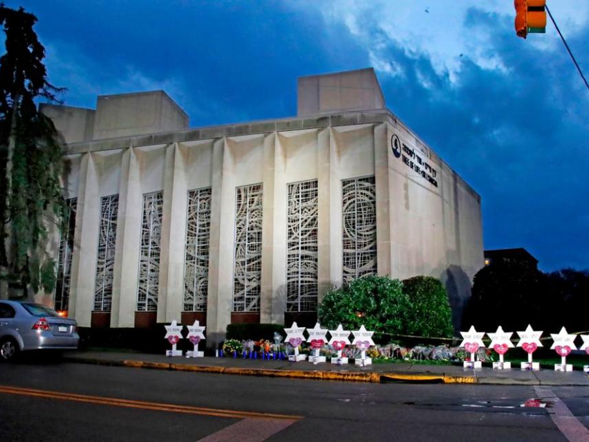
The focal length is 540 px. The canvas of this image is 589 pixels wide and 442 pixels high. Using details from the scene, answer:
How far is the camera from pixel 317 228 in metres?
22.1

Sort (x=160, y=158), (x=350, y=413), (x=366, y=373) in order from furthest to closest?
(x=160, y=158)
(x=366, y=373)
(x=350, y=413)

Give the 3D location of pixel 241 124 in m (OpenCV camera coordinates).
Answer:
(-2.38, -4.37, 24.26)

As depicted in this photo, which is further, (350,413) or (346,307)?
(346,307)

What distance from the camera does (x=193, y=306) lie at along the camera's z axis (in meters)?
24.0

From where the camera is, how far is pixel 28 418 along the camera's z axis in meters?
6.58

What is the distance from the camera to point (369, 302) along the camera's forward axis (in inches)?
657

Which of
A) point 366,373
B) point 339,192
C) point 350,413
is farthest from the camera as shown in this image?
point 339,192

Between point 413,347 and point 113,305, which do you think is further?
point 113,305

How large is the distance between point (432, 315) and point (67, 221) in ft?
55.6

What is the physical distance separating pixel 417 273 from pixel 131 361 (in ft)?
42.5

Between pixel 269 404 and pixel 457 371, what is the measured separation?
6.08 m

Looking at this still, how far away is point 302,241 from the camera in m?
22.5

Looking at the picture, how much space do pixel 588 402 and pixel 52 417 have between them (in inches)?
305

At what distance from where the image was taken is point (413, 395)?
9.07m

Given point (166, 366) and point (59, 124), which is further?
point (59, 124)

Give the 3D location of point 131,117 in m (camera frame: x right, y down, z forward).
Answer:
(-8.26, -5.23, 27.41)

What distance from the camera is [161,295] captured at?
2394 cm

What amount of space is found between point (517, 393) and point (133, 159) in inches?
839

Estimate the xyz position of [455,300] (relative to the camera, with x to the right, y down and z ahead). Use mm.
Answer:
(8195, 4051, 27082)

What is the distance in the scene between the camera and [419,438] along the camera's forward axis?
18.6 feet

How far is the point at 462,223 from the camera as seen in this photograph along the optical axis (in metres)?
31.4

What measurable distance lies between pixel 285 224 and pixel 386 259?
474cm
